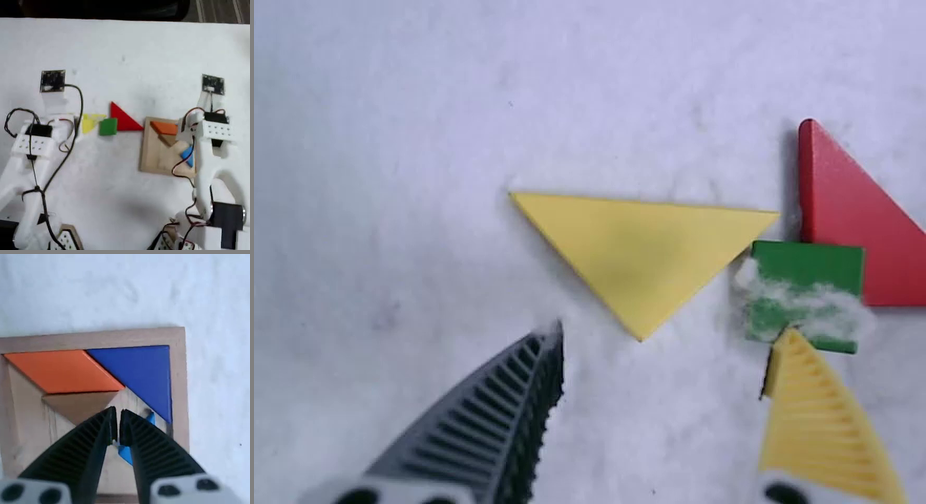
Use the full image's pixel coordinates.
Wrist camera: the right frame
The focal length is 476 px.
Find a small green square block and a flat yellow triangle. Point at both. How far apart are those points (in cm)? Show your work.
Small green square block: pixel (805, 289), depth ≈ 14.8 cm
Flat yellow triangle: pixel (643, 252), depth ≈ 14.8 cm
Gap in the image plane ≈ 5.1 cm
Depth gap = 14.8 - 14.8 = 0.0 cm
Distance = √(gap in the image plane² + depth gap²) = √(5.1² + 0.0²) = 5.1 cm
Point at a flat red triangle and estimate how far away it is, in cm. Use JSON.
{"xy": [853, 231], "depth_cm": 15.6}
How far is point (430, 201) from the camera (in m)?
0.151
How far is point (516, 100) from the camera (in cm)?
15.4
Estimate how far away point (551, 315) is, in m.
0.154
